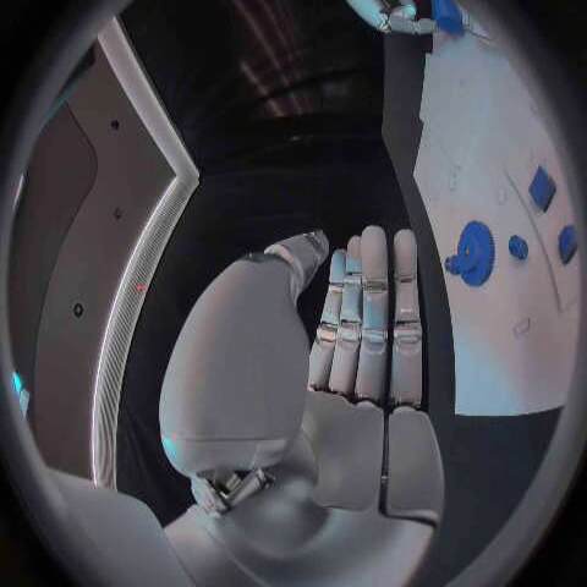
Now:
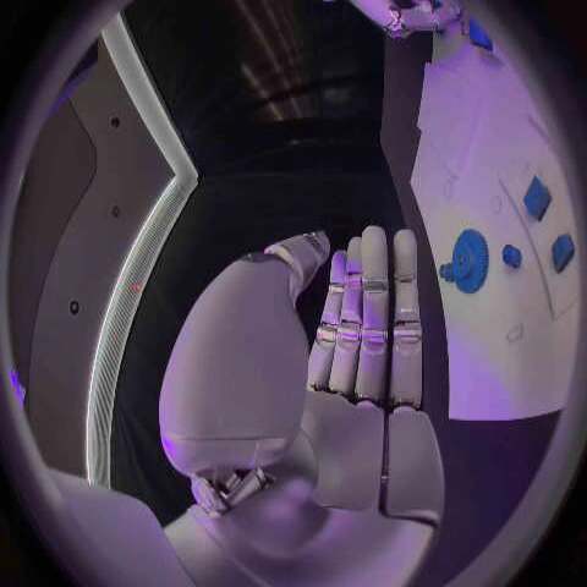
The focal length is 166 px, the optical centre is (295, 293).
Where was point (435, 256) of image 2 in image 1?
[440, 248]
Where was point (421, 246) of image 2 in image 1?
[425, 239]
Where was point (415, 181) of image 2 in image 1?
[418, 174]
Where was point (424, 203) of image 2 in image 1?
[428, 195]
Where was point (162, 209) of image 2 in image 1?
[163, 210]
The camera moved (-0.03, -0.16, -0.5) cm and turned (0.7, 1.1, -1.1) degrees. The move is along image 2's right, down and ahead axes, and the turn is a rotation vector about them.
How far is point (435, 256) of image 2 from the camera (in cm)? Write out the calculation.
Match in image 1: (440, 248)
Lens distortion: too large to triangulate
Estimated depth ≈ 23.1 cm
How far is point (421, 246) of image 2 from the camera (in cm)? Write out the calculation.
Match in image 1: (425, 239)
Lens distortion: too large to triangulate
Estimated depth ≈ 30.9 cm
